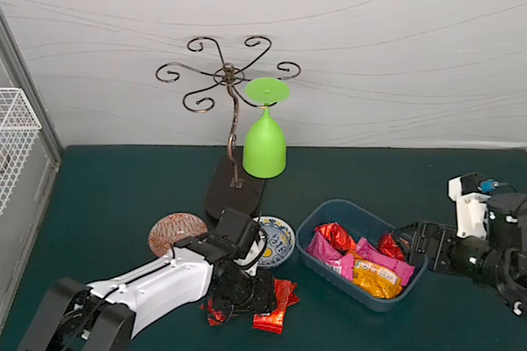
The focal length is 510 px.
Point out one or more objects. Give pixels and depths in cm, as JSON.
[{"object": "green plastic goblet", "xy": [264, 145], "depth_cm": 91.9}, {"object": "dark cup stand with rod", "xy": [234, 193], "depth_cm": 114.0}]
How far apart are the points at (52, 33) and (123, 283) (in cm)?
68.2
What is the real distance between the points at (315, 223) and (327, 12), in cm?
41.9
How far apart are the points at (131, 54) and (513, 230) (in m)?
0.819
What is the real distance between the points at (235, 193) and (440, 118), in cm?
51.3
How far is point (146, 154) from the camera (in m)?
1.252
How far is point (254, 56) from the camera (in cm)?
95.6
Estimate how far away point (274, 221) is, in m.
1.050
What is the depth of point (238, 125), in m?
1.028
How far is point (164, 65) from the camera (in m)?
0.915
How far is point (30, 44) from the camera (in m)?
1.041
